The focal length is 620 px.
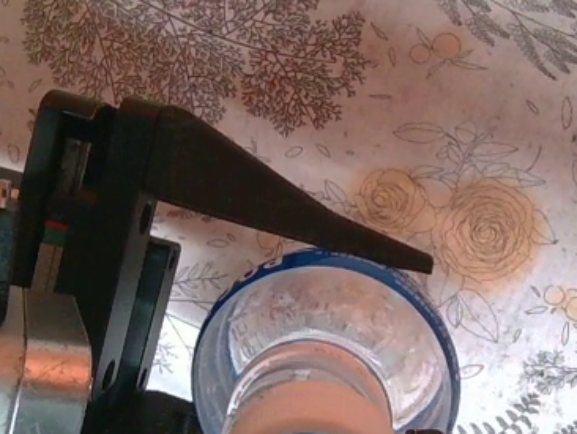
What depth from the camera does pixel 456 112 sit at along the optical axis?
0.830ft

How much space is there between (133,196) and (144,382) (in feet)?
0.29

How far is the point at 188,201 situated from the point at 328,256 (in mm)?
35

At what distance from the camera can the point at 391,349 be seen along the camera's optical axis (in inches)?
5.32

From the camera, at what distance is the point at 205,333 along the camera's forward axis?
14.4cm

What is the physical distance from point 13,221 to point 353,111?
190mm

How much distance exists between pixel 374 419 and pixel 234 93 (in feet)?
0.64

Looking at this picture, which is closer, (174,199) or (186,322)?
(174,199)

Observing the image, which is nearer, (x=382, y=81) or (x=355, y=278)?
(x=355, y=278)

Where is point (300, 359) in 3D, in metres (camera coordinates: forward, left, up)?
(0.112, -0.002, -0.026)

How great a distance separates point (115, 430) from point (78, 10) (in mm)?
191

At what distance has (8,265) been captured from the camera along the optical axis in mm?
86

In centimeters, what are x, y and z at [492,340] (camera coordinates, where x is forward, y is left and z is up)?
(24.7, -8.4, -5.0)

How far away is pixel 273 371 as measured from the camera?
108 mm

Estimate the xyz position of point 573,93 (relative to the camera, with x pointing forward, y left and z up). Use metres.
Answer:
(0.247, -0.114, 0.049)

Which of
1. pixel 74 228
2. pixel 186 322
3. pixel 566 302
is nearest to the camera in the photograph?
pixel 74 228

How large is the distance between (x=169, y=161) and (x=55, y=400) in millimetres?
70

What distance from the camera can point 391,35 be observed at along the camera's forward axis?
0.26m

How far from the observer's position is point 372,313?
138 mm

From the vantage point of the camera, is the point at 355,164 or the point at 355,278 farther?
the point at 355,164

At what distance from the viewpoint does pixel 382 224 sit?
25.5 cm

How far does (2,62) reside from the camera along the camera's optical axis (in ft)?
0.92

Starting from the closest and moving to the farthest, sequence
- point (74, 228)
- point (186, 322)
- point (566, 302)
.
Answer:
1. point (74, 228)
2. point (566, 302)
3. point (186, 322)
